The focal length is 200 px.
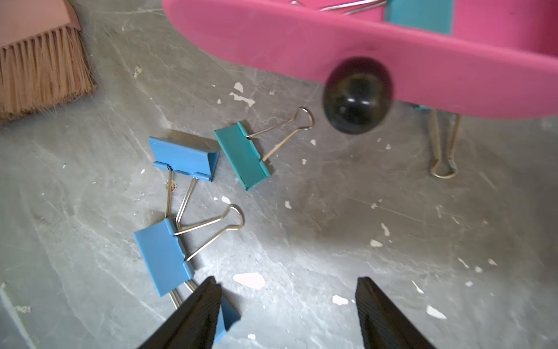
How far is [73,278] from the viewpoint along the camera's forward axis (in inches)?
6.87

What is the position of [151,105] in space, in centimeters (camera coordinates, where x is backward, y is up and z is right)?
(-17.9, 5.9, -12.2)

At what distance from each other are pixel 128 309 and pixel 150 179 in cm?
10.8

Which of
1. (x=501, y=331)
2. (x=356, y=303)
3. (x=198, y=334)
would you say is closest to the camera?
(x=198, y=334)

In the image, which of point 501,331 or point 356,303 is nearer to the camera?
point 356,303

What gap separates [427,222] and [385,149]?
68mm

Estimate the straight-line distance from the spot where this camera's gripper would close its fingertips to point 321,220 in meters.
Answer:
0.08

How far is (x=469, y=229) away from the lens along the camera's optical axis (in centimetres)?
16.6

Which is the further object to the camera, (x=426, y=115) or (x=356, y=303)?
(x=426, y=115)

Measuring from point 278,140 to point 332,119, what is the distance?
0.09 m

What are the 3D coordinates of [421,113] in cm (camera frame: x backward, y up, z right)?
(-17.1, 5.0, 11.9)

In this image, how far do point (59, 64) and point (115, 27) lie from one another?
56mm

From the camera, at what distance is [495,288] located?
0.535 ft

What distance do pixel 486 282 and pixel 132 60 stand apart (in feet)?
1.18

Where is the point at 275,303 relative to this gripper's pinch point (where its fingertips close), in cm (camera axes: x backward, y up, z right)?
(-7.3, -5.2, -0.9)

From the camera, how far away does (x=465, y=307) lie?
163 mm

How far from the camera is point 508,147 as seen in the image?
168mm

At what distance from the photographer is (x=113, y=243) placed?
0.17 meters

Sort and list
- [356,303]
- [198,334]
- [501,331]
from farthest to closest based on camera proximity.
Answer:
1. [501,331]
2. [356,303]
3. [198,334]

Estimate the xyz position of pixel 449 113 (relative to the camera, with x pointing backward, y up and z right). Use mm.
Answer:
(-170, 50, 143)

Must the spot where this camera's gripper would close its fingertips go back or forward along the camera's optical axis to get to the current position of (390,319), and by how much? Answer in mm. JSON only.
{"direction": "back", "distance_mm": 27}

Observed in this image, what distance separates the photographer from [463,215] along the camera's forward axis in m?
0.17

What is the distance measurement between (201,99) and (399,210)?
0.20 m

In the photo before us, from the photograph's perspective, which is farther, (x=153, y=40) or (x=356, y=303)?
(x=153, y=40)

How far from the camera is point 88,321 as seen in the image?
0.17 metres

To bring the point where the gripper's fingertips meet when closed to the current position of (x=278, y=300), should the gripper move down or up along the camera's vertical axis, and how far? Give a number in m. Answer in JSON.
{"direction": "down", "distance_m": 0.049}

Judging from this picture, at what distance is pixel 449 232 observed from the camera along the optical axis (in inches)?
6.54
